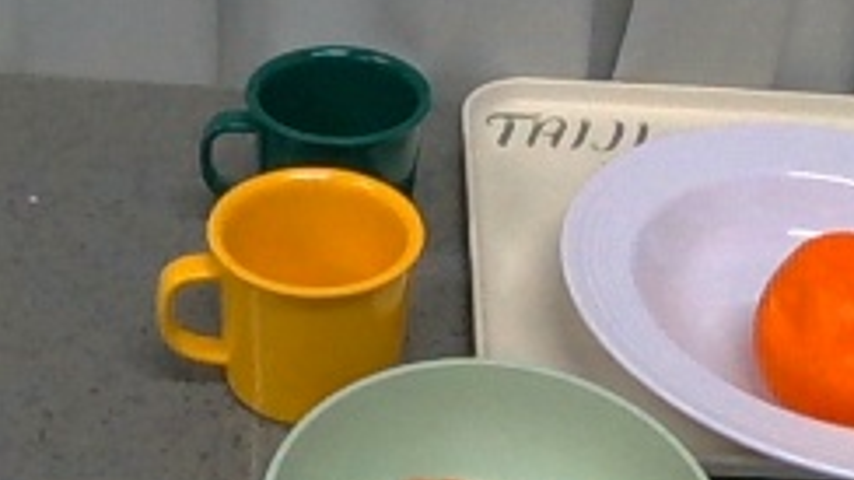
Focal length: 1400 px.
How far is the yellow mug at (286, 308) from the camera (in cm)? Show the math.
True span ≈ 9.3 cm
Edges: (229, 383), (382, 183)
Apparent span = √((382 − 229)² + (383 − 183)²) = 252 px
Distance from the camera = focal length × true span ÷ apparent span = 1400 × 9.3 ÷ 252 = 51.7 cm
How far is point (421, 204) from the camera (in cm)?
64.9
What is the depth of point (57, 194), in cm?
63.8
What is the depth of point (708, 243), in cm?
61.2
